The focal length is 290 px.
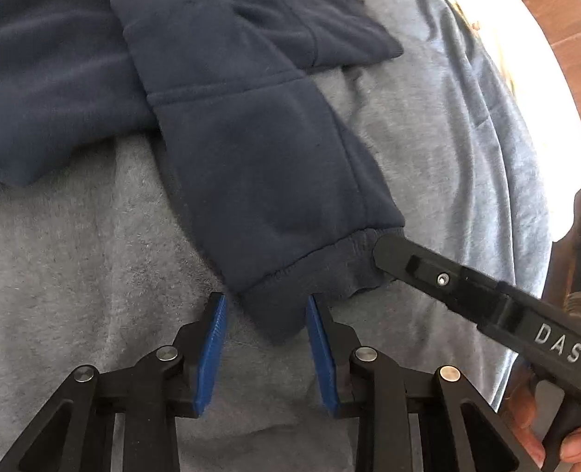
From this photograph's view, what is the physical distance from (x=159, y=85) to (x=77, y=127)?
4.2cm

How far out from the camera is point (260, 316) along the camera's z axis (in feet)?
0.381

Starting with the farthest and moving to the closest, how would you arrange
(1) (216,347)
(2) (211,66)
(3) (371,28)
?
(3) (371,28), (2) (211,66), (1) (216,347)

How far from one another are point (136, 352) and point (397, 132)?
8.99 inches

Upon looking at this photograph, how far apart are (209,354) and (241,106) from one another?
3.81 inches

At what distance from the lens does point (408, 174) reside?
8.22 inches

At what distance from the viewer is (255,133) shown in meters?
0.115

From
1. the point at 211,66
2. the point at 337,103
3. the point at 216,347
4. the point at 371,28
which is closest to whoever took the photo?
the point at 216,347

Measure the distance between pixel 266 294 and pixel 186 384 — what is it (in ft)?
0.174

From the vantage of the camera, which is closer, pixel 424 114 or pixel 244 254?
pixel 244 254

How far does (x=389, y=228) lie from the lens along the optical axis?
134 millimetres

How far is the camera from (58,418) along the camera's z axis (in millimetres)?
40

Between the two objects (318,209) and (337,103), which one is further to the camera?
(337,103)

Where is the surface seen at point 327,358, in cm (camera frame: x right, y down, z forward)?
(1.1, 3.5, 7.5)

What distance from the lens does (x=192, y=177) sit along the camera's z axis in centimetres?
11.2

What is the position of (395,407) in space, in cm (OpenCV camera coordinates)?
(2.5, 4.0, 5.5)

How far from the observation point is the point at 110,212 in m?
0.105

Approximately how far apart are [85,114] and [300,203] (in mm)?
106

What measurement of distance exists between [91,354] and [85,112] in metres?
0.108

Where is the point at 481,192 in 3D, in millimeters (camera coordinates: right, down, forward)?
(206, -44, 254)

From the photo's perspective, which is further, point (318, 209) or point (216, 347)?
point (318, 209)

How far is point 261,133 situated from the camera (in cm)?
11.5

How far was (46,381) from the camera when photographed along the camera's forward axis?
0.079m
